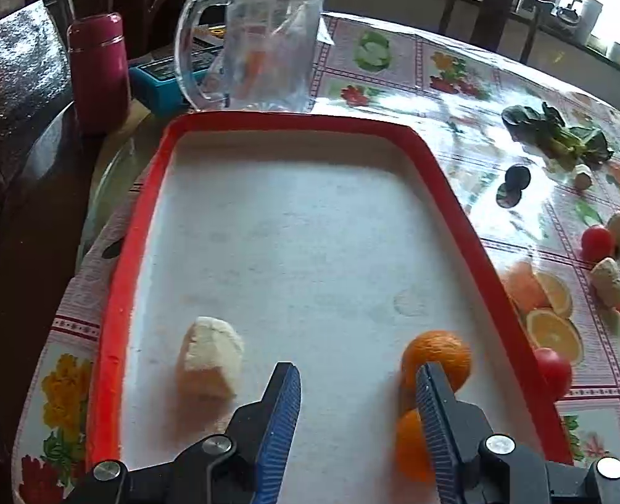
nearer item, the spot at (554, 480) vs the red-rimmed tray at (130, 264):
The spot at (554, 480).
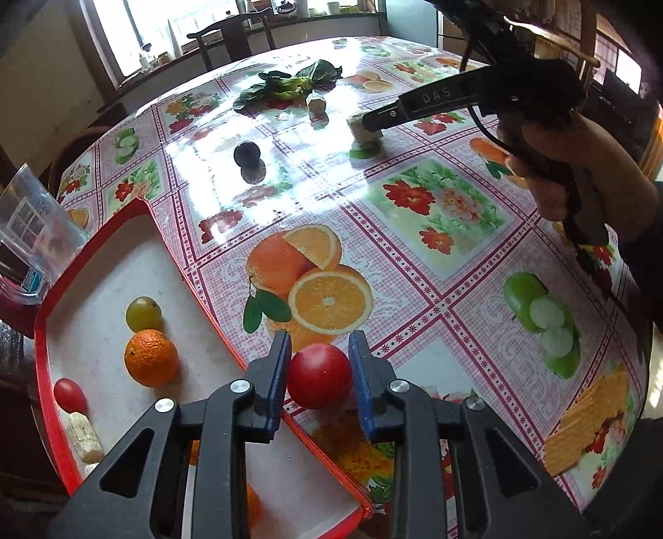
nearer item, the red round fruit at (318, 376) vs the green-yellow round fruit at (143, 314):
The red round fruit.
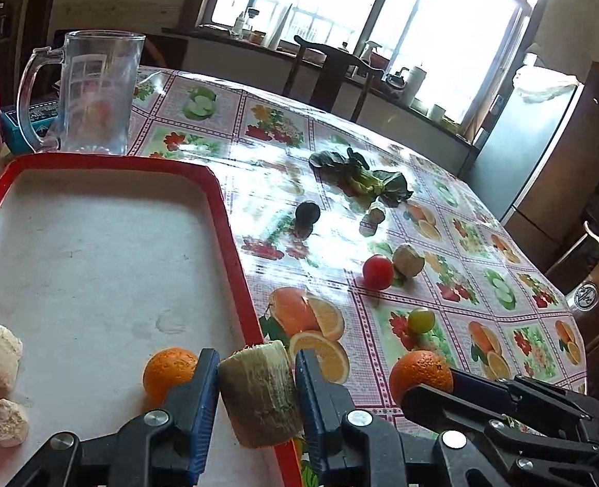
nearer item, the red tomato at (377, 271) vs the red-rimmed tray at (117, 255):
The red-rimmed tray.
